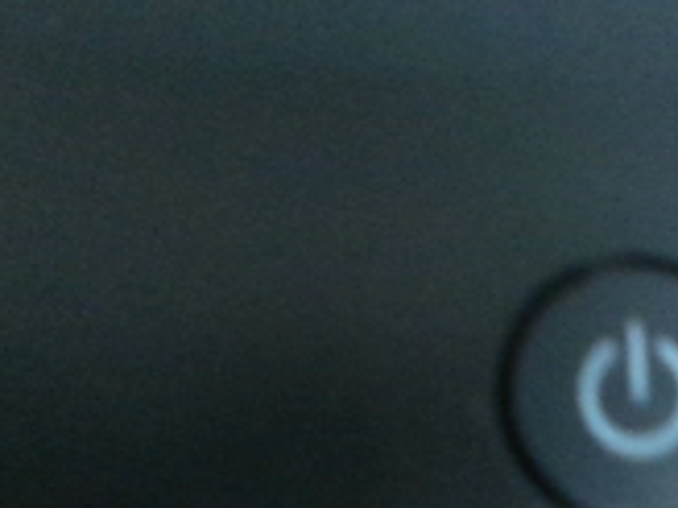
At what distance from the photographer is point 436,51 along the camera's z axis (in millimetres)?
57

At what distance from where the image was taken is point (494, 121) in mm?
57

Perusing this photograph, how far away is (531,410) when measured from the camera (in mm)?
54

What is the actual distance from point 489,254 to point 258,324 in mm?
11

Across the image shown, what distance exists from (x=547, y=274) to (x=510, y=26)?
1.1cm

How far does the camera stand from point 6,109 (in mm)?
55

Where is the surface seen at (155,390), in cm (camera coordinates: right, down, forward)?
(-0.8, 0.6, 5.3)

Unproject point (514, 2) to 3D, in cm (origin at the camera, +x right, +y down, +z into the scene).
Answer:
(0.8, -1.1, 5.8)

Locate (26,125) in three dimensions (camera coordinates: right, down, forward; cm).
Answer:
(-1.3, -0.5, 5.5)

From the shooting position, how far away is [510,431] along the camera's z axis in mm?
54

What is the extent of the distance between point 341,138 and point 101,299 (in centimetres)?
1.2

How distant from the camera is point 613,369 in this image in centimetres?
5.5

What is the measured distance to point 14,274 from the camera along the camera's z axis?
2.11 inches

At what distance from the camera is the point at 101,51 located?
5.6cm

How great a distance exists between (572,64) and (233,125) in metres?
0.016

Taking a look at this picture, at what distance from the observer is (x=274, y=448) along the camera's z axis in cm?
5.3
